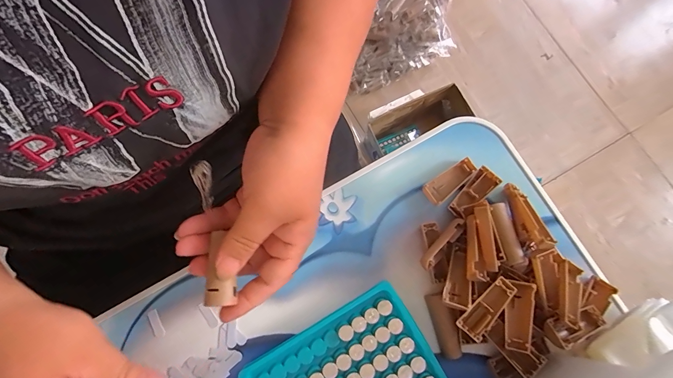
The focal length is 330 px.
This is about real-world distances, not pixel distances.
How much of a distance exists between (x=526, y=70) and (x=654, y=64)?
444 millimetres

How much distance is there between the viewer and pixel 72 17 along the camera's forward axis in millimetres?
150

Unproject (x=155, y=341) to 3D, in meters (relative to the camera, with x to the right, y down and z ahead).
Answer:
(-0.143, 0.121, 0.265)

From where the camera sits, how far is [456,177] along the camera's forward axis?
0.971 ft

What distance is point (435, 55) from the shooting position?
0.876 m

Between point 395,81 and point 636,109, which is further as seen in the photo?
point 636,109

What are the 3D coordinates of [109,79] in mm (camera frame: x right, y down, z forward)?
(-116, -56, 170)

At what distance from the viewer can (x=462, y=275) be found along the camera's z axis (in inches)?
10.21

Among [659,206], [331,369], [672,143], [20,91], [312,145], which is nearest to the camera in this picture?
[20,91]

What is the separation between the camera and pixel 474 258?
250 mm

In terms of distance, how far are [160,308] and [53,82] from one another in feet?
0.608

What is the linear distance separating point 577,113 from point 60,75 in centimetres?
104.4

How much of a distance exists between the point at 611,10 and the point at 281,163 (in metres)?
1.287

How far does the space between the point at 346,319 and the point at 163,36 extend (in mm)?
224

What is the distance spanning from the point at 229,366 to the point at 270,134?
0.610 ft

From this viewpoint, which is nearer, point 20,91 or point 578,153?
point 20,91

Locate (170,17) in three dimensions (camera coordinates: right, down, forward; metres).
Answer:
(-0.081, -0.084, 0.163)

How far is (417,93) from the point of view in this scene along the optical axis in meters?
0.740

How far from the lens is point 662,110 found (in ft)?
3.222

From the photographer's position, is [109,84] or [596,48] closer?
[109,84]

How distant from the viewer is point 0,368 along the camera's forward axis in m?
0.186

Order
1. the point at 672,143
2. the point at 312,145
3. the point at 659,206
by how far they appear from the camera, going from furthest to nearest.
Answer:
the point at 672,143
the point at 659,206
the point at 312,145

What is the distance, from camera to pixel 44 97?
0.526ft
